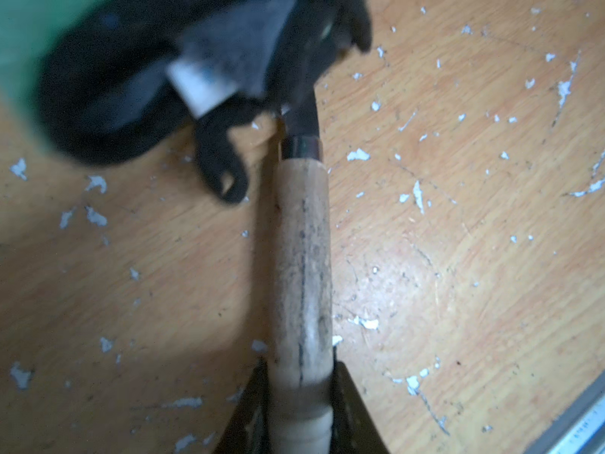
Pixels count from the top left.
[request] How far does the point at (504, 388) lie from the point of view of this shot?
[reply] About 12.0 cm from the camera.
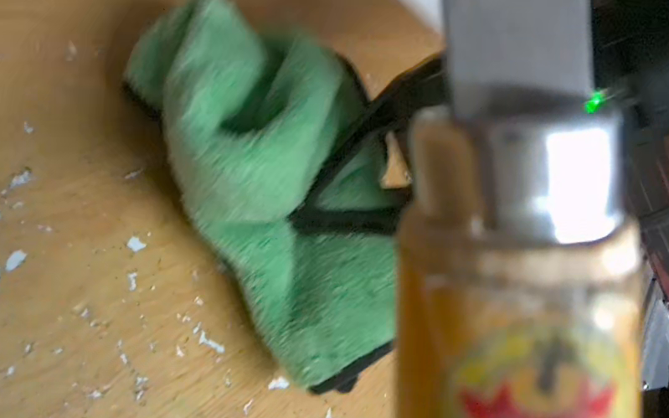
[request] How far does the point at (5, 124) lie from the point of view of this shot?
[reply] About 23.4 cm from the camera.
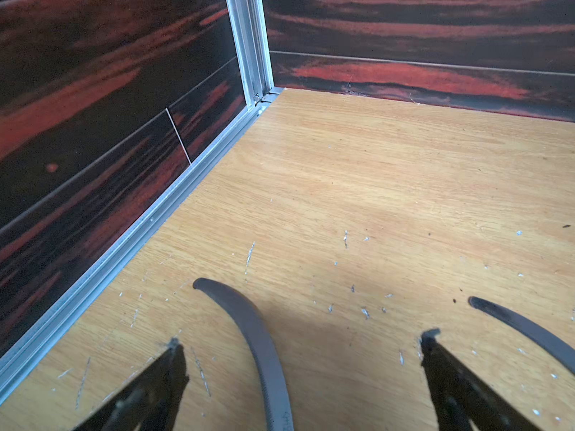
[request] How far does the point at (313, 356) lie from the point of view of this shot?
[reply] About 16.0 cm from the camera.
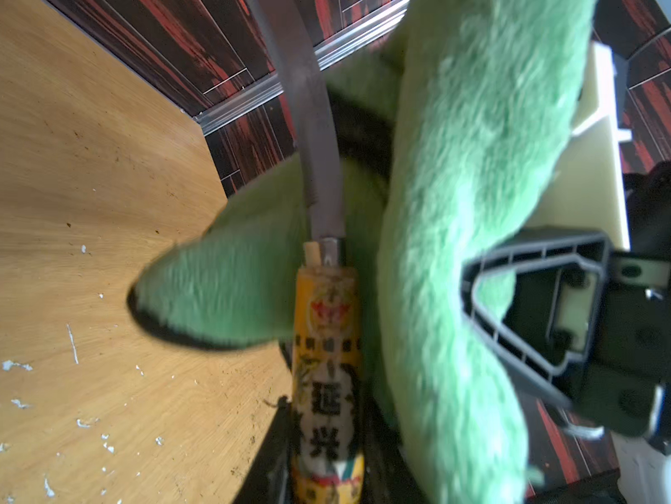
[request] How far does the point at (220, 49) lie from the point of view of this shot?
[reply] About 52.8 cm from the camera.
